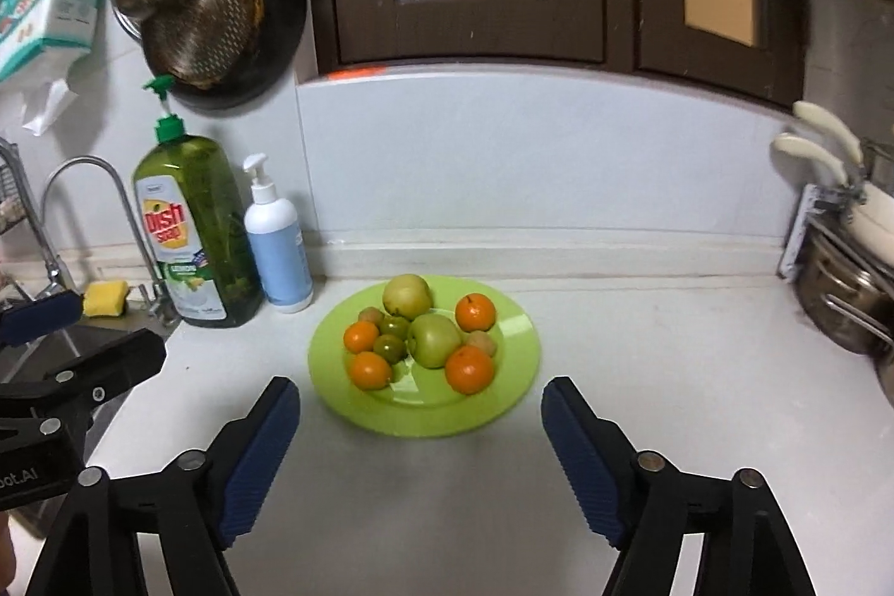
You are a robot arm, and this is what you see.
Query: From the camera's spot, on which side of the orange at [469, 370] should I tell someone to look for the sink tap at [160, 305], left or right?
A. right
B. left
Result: B. left
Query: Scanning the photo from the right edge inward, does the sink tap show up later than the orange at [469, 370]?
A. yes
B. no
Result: A. yes
